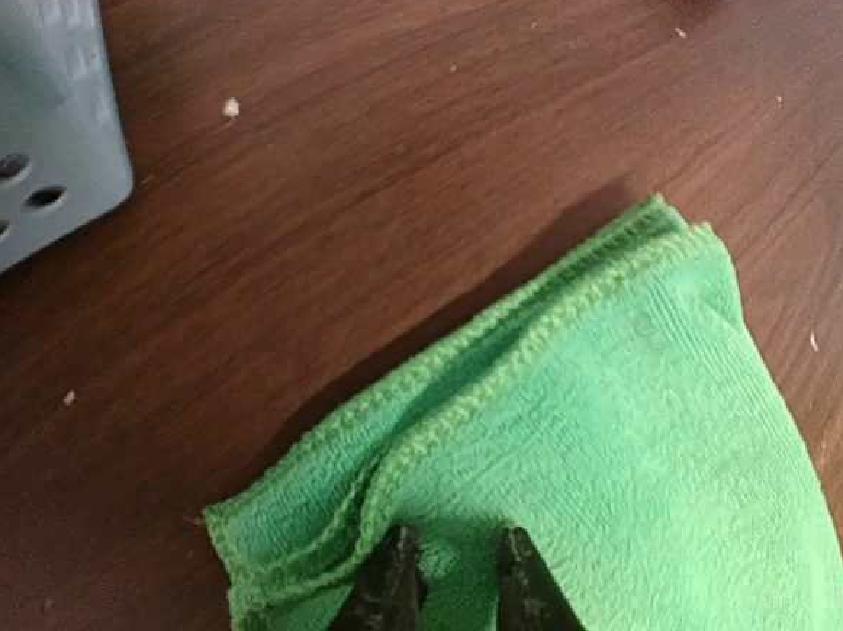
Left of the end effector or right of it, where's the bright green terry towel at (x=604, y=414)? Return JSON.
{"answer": "right"}
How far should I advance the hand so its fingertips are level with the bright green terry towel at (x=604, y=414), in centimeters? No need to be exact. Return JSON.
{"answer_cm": 2}
